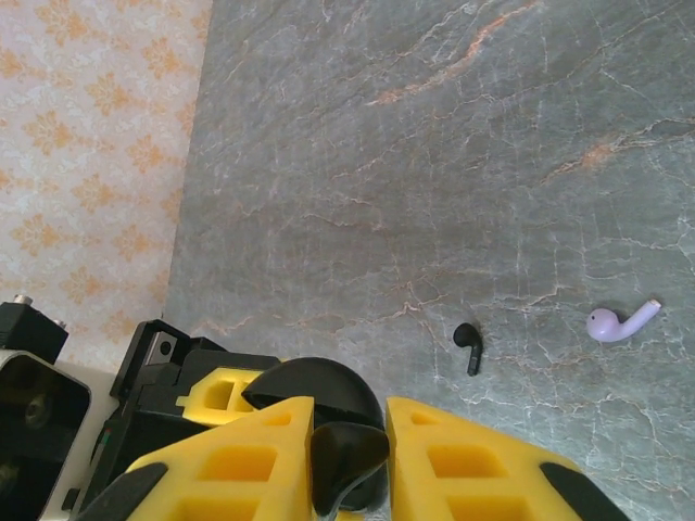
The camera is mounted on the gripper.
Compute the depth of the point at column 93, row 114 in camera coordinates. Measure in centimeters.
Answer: Roughly 59 centimeters.
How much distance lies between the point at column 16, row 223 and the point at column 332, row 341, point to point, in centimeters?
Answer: Roughly 50 centimeters.
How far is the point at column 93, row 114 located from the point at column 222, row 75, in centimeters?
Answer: Roughly 20 centimeters.
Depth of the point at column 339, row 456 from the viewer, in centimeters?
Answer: Roughly 8 centimeters.
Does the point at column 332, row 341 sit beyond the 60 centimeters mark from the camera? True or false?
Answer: False.
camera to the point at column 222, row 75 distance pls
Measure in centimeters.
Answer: Roughly 55 centimeters.
